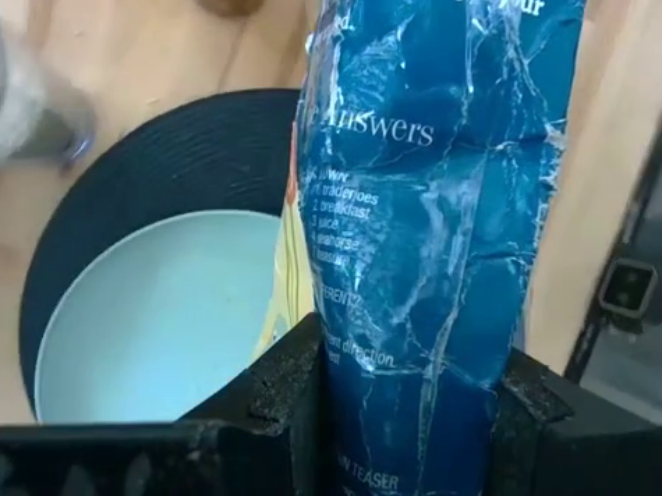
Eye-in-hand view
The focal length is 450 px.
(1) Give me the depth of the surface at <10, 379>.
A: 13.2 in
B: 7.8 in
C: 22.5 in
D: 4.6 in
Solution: A: 13.2 in
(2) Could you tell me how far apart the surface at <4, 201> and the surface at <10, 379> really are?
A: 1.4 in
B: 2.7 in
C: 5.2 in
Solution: C: 5.2 in
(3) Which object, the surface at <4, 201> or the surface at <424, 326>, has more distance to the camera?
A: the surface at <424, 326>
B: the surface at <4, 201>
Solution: B: the surface at <4, 201>
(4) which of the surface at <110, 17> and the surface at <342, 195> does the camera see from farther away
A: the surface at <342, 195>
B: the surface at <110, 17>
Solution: B: the surface at <110, 17>
